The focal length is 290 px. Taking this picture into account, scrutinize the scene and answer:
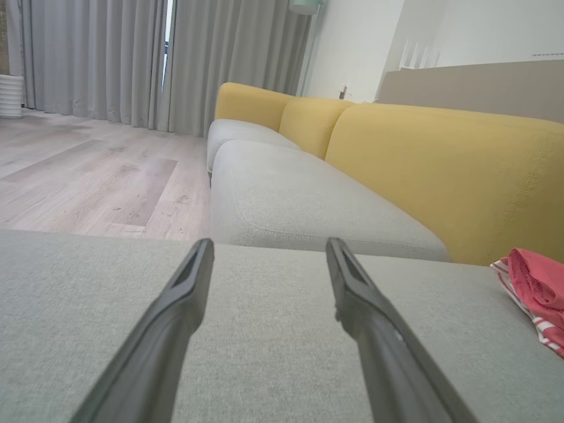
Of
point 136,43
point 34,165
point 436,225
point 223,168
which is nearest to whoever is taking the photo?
point 436,225

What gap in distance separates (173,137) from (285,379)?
129.00 inches

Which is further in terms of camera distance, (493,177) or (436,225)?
(436,225)

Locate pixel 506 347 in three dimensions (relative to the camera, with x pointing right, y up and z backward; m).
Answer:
(0.237, -0.144, -0.301)

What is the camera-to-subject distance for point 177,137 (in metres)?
3.161

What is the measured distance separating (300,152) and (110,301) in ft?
4.373

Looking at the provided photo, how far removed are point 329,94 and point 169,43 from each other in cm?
186.4

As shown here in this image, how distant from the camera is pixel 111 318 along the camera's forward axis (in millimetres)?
225

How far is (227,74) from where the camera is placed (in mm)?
3313

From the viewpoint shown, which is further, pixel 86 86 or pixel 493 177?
pixel 86 86

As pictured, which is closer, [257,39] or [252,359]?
[252,359]

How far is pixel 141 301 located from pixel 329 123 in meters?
1.616

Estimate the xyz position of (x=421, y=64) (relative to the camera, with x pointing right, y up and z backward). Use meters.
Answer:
(0.824, 0.872, -1.757)

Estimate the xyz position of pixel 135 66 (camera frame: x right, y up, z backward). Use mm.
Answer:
(-1561, 1553, -3018)

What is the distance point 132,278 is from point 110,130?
2.976m

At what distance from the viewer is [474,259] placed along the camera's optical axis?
2.397ft

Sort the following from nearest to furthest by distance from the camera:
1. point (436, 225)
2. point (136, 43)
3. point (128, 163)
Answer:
1. point (436, 225)
2. point (128, 163)
3. point (136, 43)

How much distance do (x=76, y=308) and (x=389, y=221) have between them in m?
0.667

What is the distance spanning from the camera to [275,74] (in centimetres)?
343.7

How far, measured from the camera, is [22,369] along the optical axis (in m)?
0.169

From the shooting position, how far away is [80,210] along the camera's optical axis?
1152 mm

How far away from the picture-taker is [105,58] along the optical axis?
9.726ft

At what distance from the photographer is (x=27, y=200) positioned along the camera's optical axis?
3.666 feet
